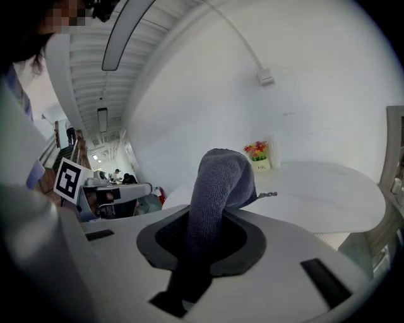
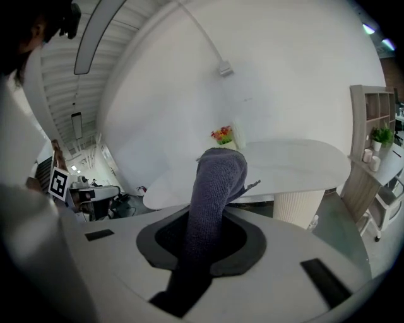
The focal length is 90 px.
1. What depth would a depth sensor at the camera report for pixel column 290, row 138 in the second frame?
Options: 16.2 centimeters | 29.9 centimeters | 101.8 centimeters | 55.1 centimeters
55.1 centimeters
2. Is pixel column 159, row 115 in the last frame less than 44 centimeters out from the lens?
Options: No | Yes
No
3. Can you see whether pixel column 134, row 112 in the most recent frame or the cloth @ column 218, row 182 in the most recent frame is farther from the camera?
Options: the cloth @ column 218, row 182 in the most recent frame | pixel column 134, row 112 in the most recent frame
pixel column 134, row 112 in the most recent frame
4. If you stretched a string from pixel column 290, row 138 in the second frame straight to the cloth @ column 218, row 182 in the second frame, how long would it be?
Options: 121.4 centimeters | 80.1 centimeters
80.1 centimeters
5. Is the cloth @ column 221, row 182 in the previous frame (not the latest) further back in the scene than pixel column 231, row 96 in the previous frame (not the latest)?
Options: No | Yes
No
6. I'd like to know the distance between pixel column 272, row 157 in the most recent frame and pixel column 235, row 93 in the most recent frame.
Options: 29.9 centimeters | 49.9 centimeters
49.9 centimeters
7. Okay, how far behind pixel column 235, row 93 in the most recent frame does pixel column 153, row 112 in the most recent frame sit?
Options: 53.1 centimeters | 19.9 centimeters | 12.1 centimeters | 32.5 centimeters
32.5 centimeters
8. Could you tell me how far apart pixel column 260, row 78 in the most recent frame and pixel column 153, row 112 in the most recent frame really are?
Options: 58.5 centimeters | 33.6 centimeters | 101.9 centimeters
101.9 centimeters
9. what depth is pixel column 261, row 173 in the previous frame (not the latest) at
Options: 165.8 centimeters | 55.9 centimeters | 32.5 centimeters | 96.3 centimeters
55.9 centimeters
